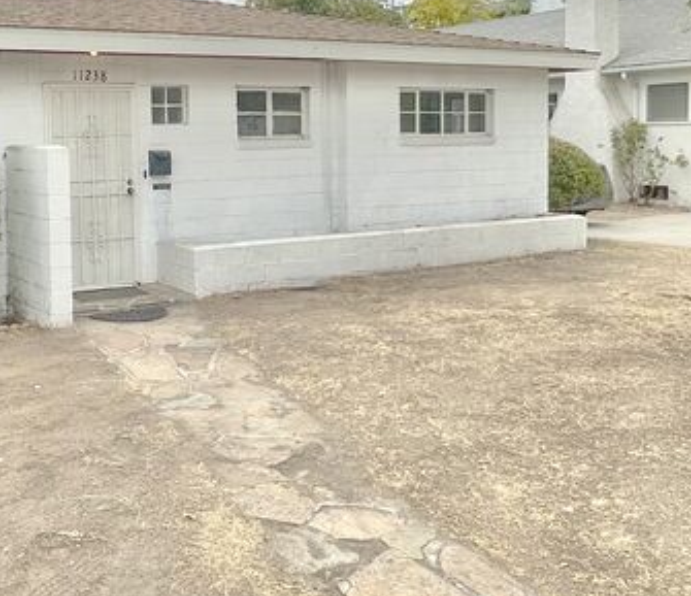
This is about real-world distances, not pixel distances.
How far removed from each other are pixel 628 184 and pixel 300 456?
53.5 feet

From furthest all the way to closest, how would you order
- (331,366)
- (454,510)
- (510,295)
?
(510,295) → (331,366) → (454,510)

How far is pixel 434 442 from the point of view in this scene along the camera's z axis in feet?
16.4

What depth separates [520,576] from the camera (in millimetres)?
3579

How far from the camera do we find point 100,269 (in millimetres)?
9024

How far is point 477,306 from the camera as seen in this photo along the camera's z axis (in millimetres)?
8751

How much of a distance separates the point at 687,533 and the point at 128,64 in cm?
704

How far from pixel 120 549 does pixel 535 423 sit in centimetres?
276

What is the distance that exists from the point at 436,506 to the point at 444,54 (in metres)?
7.98

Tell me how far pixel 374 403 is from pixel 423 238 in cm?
541

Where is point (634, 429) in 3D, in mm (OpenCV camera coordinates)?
(1631, 724, 5320)

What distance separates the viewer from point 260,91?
32.4 ft

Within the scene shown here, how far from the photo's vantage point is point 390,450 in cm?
485

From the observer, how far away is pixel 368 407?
18.3 feet

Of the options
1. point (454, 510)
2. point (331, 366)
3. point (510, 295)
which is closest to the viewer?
point (454, 510)

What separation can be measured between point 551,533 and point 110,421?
8.58 ft

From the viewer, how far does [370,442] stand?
497 centimetres

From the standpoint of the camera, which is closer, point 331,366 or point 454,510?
point 454,510

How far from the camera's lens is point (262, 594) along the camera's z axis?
3.29 m

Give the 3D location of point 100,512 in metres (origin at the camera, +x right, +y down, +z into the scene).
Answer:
(-1.17, 0.99, 3.89)

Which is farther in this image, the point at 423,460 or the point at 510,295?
the point at 510,295

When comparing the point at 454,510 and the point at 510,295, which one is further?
the point at 510,295

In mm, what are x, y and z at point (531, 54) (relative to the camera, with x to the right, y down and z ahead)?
(2583, -3532, 11938)
